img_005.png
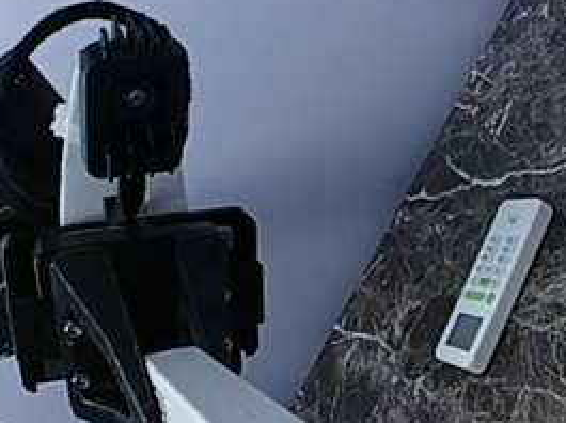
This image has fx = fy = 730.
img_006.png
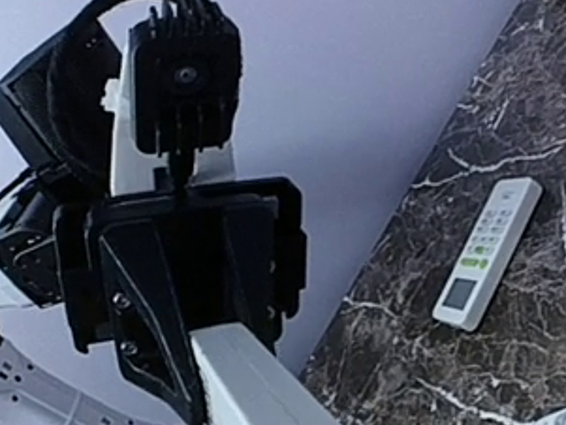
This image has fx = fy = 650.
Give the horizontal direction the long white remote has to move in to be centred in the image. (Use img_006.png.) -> left
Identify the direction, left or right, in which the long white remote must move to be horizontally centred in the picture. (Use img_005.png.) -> left
